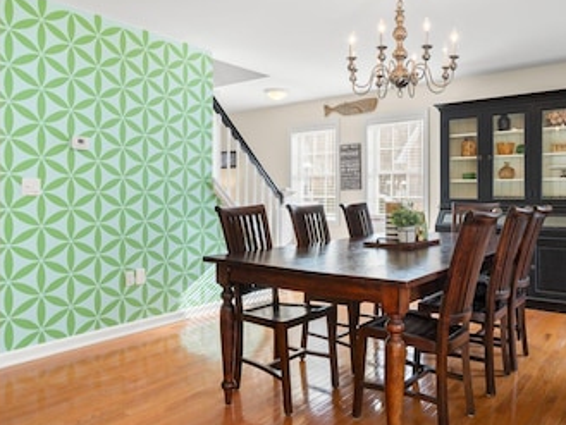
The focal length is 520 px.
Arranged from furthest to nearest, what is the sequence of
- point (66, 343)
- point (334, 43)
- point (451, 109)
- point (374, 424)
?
point (451, 109), point (334, 43), point (66, 343), point (374, 424)

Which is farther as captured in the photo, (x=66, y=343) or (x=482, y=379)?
(x=66, y=343)

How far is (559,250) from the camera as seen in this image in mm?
4801

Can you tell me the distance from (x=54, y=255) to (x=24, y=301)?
360mm

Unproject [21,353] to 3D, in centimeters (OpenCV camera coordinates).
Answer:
(-173, 93, 354)

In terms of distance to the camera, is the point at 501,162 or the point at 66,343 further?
the point at 501,162

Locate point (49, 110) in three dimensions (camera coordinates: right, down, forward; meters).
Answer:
(-1.62, -0.71, 3.67)

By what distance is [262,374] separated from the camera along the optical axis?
3290mm

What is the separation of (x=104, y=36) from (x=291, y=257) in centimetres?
236

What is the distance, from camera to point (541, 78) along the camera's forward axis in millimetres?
5292

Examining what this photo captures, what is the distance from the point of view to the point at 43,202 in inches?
145

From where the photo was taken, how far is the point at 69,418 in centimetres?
267

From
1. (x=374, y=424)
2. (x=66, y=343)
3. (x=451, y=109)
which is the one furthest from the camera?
(x=451, y=109)

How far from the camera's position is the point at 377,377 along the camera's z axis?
3178 mm

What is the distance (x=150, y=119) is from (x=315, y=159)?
3426mm

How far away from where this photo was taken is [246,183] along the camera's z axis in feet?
18.7

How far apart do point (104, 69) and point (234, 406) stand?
2.67 meters

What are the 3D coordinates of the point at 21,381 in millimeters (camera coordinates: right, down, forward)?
(-1570, 1013, 3213)

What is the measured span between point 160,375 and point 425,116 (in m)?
4.41

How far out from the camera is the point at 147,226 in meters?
4.33

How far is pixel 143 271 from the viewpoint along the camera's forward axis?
4.30 meters

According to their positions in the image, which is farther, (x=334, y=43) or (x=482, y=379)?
(x=334, y=43)

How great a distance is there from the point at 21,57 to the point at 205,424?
104 inches
